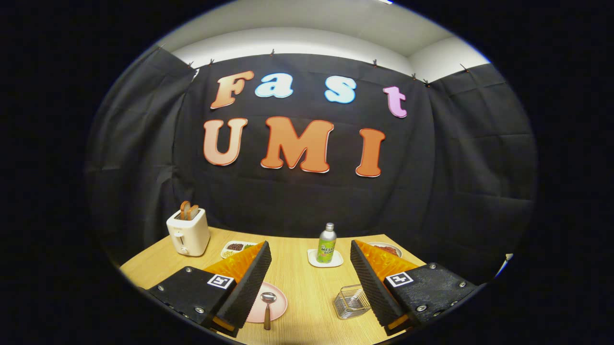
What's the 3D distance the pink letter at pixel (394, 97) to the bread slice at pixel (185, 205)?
1.352 m
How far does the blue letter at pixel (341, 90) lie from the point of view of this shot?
Roughly 0.800 m from the viewpoint.
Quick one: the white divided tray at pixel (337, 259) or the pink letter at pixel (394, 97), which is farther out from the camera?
Farther: the pink letter
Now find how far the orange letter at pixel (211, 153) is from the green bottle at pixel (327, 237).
Somewhere around 0.830 m.
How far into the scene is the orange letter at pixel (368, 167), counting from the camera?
Estimated at 0.844 m.
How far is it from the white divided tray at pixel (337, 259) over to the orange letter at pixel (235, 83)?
I'd say 1.274 m.
